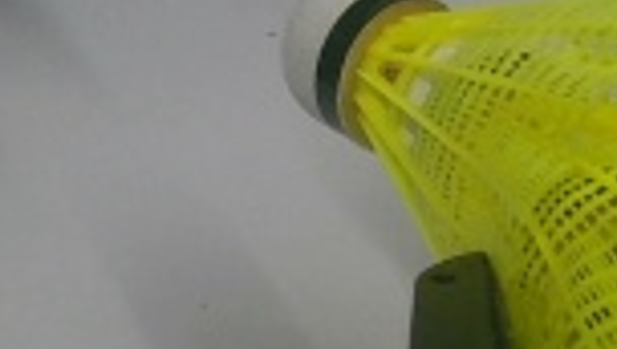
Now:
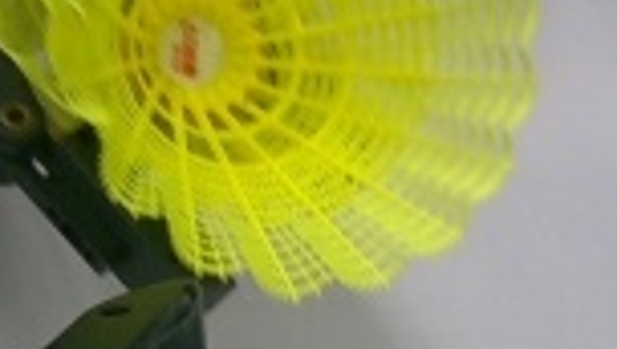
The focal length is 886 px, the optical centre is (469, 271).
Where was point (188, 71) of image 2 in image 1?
moved
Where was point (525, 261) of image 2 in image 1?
out of view
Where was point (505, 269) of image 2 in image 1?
hidden
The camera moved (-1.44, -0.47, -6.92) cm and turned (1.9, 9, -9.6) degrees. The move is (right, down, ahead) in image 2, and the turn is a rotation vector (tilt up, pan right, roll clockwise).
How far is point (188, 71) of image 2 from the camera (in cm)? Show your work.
Match in image 1: it moved, so can't triangulate
Depth: about 13.5 cm
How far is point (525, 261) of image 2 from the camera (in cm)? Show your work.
Match in image 1: out of view, so can't triangulate
Depth: about 30.2 cm
